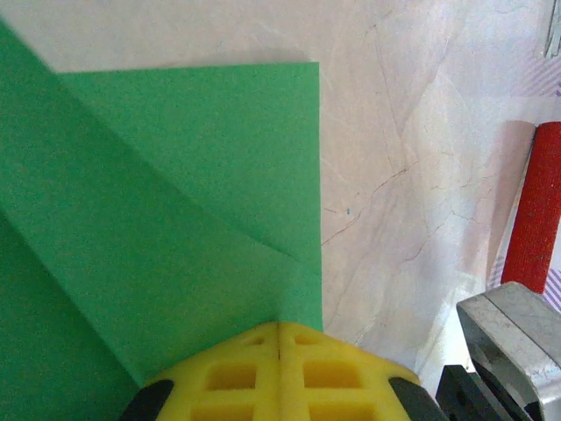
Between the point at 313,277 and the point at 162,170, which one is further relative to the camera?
the point at 313,277

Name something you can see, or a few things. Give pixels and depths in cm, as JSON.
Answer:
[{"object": "creased green layers", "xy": [175, 202], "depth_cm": 6.6}, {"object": "cylinder", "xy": [536, 206], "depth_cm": 36.8}]

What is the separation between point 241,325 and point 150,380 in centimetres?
2.6

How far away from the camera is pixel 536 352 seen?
10.2cm

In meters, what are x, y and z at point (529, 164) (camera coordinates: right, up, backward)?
(0.286, 0.053, -0.383)

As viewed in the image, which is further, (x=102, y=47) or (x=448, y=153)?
(x=448, y=153)

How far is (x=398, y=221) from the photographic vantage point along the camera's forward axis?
0.476 ft

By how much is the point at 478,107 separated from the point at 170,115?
7.86 inches

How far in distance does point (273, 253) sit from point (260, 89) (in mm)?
40

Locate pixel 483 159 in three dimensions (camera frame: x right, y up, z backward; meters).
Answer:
(0.142, 0.036, -0.234)

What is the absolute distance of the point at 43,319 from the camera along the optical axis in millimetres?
54

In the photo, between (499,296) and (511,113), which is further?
(511,113)

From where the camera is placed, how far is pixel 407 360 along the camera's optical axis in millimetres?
197

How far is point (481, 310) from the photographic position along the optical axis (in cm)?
12.1

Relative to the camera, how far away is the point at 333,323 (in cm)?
12.1

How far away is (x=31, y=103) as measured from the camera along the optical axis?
4.6 cm

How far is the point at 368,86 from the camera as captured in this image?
106 mm

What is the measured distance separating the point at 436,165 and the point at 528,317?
78 mm
